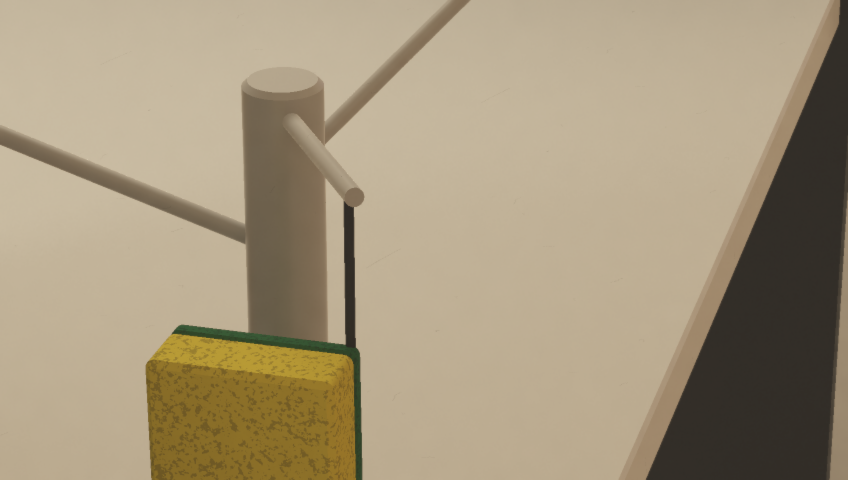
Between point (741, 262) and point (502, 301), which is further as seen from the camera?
point (741, 262)

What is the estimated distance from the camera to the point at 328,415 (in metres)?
0.892

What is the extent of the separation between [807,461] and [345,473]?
110.8cm

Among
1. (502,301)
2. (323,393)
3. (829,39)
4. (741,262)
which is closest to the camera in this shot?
(323,393)

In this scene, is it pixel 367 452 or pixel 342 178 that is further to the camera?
pixel 367 452

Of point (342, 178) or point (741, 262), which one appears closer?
point (342, 178)

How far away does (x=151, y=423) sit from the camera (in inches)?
35.88

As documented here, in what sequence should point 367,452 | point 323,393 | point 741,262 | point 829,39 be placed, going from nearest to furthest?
1. point 323,393
2. point 367,452
3. point 829,39
4. point 741,262

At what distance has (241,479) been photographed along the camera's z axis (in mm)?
910

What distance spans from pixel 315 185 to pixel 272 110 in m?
0.032

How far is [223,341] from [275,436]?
37 millimetres

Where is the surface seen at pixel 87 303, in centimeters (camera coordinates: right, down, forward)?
(-16.2, 3.1, 141.5)

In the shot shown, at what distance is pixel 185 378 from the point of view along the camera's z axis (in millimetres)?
901

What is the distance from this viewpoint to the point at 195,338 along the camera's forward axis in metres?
0.917

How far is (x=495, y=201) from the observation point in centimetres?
152.6

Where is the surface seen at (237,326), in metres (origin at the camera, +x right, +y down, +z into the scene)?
(-0.088, 0.041, 1.392)

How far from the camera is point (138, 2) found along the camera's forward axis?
180.6 cm

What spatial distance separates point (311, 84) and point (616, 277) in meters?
0.491

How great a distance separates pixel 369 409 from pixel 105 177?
332mm

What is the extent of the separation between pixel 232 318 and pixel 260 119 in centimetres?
43.7

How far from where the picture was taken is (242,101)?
0.977 m

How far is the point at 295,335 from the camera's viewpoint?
1.002 m

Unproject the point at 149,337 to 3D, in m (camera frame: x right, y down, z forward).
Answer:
(-0.129, 0.046, 1.381)
